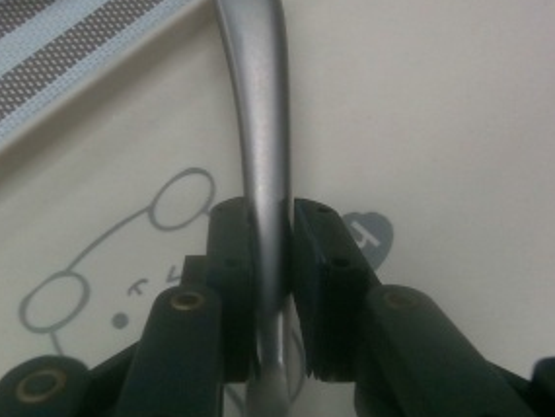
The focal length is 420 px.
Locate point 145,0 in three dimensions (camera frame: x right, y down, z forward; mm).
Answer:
(-43, -67, 131)

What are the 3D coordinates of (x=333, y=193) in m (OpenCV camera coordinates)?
(0.016, -0.004, 0.130)

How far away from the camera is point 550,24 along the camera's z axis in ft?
0.479

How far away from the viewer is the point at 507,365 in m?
0.131

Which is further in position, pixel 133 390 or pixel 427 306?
pixel 427 306

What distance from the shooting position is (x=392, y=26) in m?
0.139

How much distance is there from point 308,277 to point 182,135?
0.213 feet

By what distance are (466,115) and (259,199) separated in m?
0.081

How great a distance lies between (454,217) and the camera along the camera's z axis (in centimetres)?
13.4

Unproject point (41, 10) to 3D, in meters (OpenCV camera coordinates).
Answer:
(-0.075, -0.063, 0.126)

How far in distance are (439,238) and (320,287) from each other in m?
0.069

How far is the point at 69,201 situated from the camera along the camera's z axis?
0.118 m

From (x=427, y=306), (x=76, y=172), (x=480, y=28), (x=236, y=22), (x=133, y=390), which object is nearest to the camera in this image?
(x=133, y=390)

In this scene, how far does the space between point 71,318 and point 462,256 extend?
0.117m

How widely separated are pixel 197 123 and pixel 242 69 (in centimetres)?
3.6

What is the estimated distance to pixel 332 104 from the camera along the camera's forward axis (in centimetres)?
13.3

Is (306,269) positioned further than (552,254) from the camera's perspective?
No

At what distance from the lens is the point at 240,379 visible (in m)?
0.078

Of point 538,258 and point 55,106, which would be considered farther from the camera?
point 538,258

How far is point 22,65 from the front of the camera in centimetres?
12.4

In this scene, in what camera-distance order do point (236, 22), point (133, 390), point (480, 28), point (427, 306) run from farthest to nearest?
point (480, 28), point (236, 22), point (427, 306), point (133, 390)

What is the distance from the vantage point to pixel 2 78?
0.401ft

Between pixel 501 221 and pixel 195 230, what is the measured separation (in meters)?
0.093
